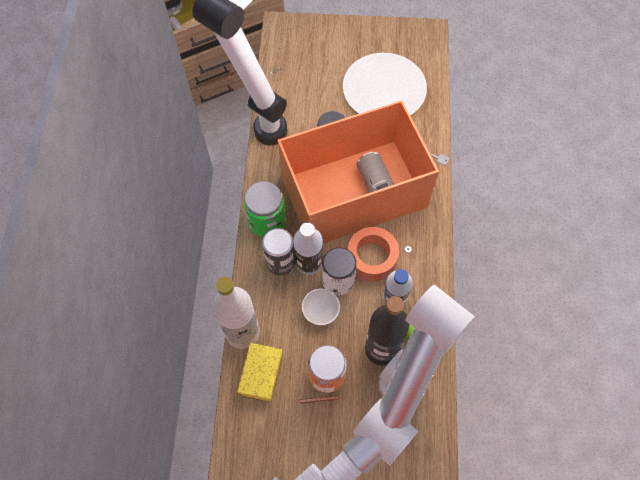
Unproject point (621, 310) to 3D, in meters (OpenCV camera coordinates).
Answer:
(1.096, 0.256, 2.465)

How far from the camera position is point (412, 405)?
3.577ft

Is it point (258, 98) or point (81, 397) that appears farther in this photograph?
point (258, 98)

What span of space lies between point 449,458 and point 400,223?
1.764 feet

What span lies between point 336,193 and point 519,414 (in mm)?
1173

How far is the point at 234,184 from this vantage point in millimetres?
2685

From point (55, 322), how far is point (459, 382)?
1.512m

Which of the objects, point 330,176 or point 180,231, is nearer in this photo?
point 330,176

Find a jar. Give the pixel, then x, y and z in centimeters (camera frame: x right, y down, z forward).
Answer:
(327, 368), at (1.5, 25.6, 135.2)

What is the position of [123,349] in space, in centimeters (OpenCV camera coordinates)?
(-48.6, 27.1, 167.6)

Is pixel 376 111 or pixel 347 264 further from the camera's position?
pixel 376 111

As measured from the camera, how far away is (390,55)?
70.30 inches

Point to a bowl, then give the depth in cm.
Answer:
(320, 306), 151.6 cm

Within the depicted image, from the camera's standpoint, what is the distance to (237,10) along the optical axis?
3.947ft

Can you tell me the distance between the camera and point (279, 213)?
1.509 m

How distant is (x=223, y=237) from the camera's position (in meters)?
2.591

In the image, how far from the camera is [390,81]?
1767 mm

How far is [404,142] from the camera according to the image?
1.614 metres

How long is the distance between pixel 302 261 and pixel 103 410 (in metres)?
0.576
